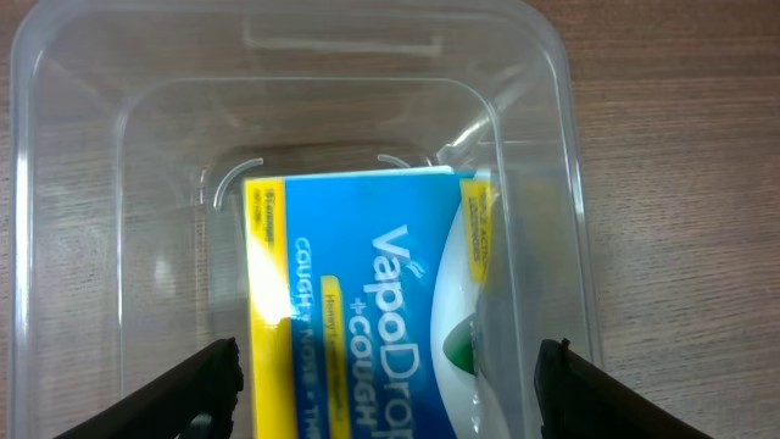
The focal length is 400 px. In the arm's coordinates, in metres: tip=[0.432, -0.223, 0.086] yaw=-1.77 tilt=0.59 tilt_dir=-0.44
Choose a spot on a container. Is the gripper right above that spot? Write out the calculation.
Container: pixel (179, 96)
Where the gripper would land: (375, 342)
Error right in the picture ≈ -0.086 m
Error up in the picture ≈ 0.102 m
Picture right, in the arm's axes = (cos(yaw), sin(yaw)) = (cos(-1.77), sin(-1.77)) = (-0.198, -0.980)
Picture up, in the arm's axes = (-sin(yaw), cos(yaw)) = (0.980, -0.198)
Move = error right · picture right + error up · picture up = -0.086 · (-0.198, -0.980) + 0.102 · (0.980, -0.198) = (0.117, 0.064) m
New position = tip + move = (0.432, -0.223) + (0.117, 0.064) = (0.549, -0.159) m
Length of the move = √(0.117² + 0.064²) = 0.133 m
Lined up (within 0.02 m)? 0.133 ≥ 0.02, so no
